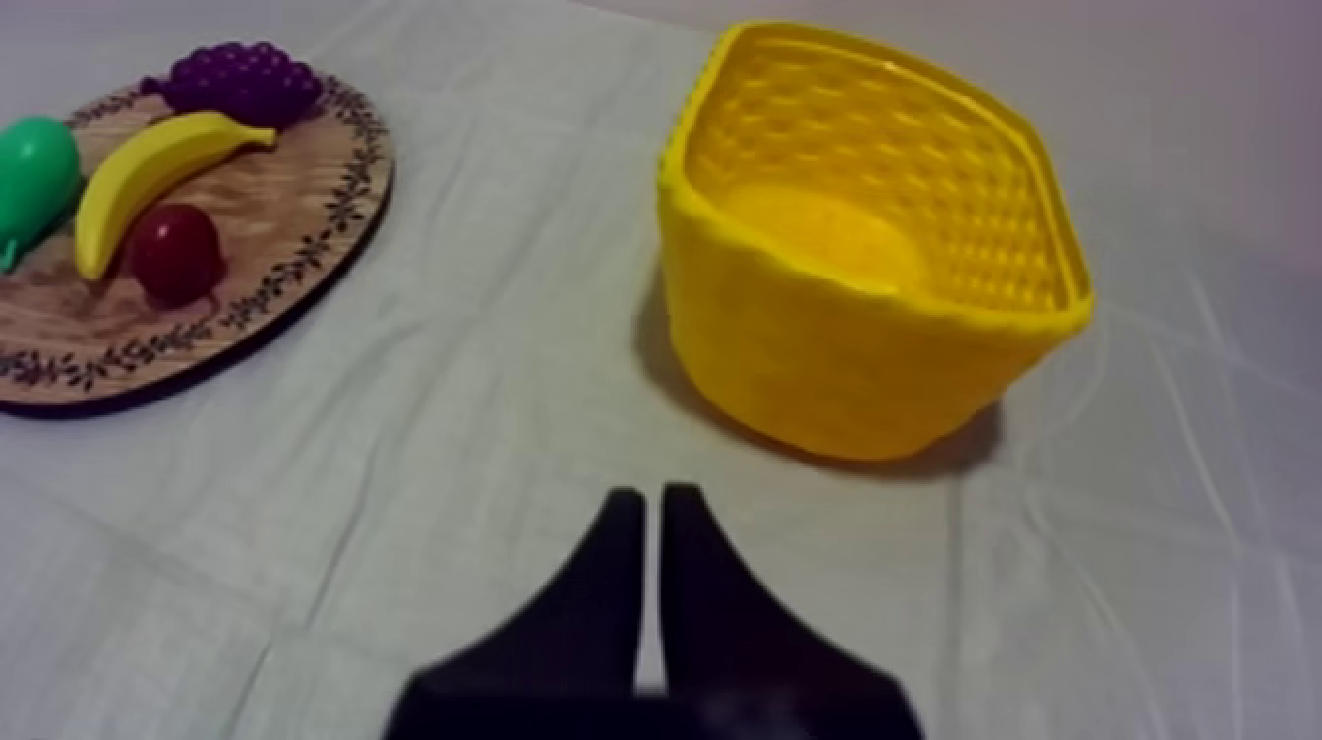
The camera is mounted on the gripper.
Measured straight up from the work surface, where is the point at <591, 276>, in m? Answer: 0.000
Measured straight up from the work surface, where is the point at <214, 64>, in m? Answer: 0.050
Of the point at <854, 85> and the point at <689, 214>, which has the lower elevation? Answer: point at <854, 85>
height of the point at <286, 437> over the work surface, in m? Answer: 0.000
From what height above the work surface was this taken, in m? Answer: 0.260
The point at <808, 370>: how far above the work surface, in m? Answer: 0.059
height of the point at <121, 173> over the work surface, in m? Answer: 0.034
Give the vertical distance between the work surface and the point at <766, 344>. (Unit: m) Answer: 0.064
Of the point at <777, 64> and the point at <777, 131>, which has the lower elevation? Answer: point at <777, 131>
